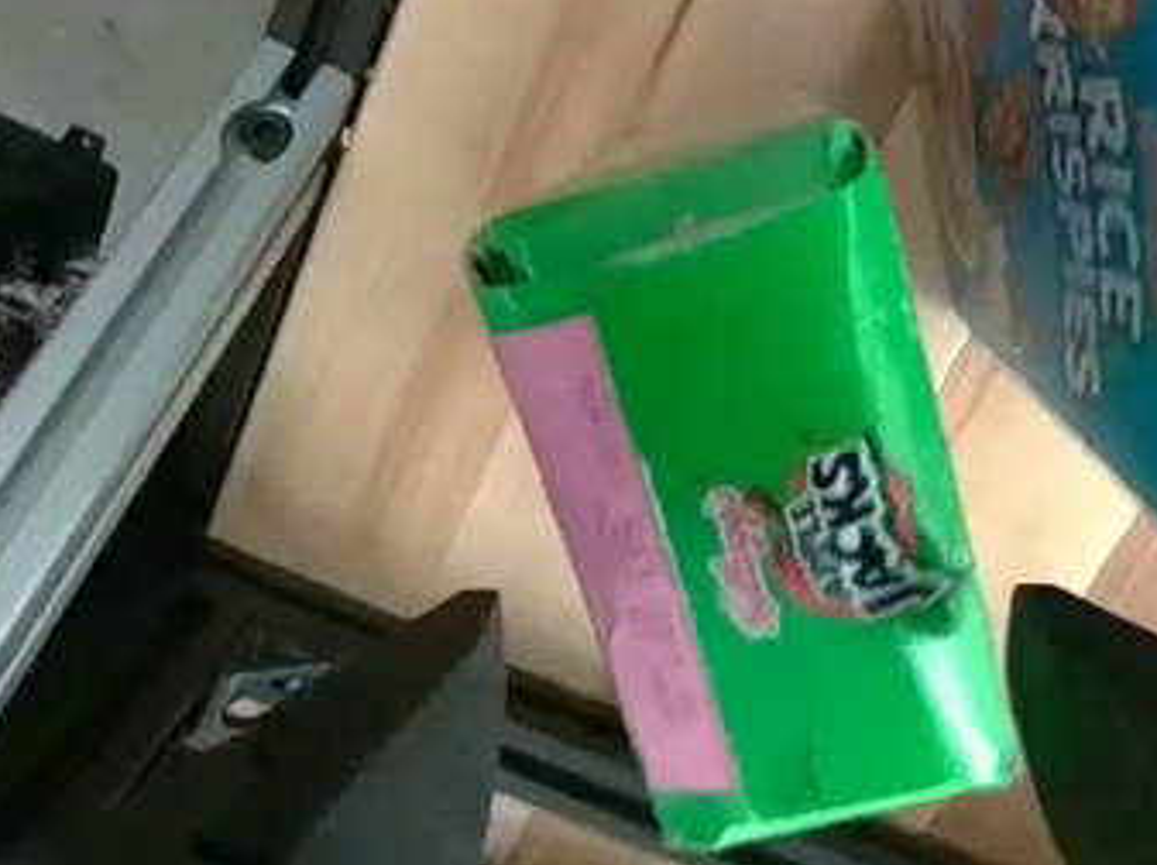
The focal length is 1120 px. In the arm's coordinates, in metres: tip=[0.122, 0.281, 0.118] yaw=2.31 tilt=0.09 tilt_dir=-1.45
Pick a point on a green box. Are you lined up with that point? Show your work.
Green box: pixel (743, 475)
Going straight down, the gripper lands at: (770, 603)
Offset right in the image: about -0.003 m
Offset up in the image: about 0.015 m
Image right, in the arm's axes = (cos(yaw), sin(yaw)) = (cos(2.31), sin(2.31)) = (-0.674, 0.739)
Image up, in the arm's axes = (-sin(yaw), cos(yaw)) = (-0.739, -0.674)
Move = offset right * image right + offset up * image up = -0.003 * (-0.674, 0.739) + 0.015 * (-0.739, -0.674) = (-0.009, -0.012) m
New position = tip + move = (0.122, 0.281) + (-0.009, -0.012) = (0.113, 0.269) m
Length of the move = sqrt((-0.009)^2 + (-0.012)^2) = 0.015 m
Lined up (within 0.02 m)? 0.015 < 0.02, so yes
